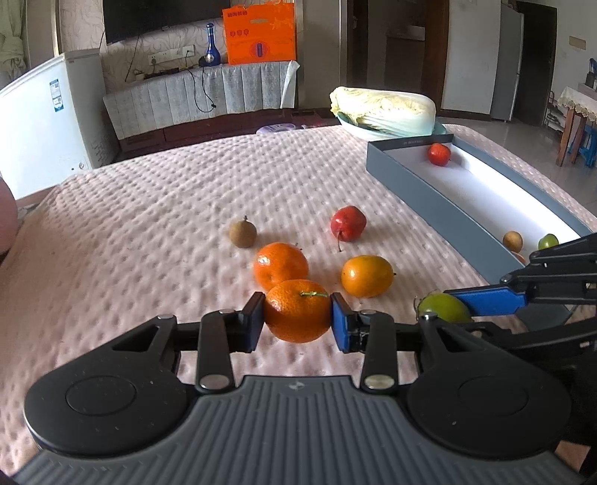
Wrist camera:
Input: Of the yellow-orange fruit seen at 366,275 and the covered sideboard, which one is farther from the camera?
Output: covered sideboard
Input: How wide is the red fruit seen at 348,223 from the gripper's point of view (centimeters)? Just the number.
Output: 3.3
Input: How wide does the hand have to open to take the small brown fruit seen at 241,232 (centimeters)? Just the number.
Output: 2.6
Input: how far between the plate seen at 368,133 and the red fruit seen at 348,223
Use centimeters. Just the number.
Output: 22.9
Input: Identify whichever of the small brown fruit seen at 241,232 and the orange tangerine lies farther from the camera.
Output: small brown fruit
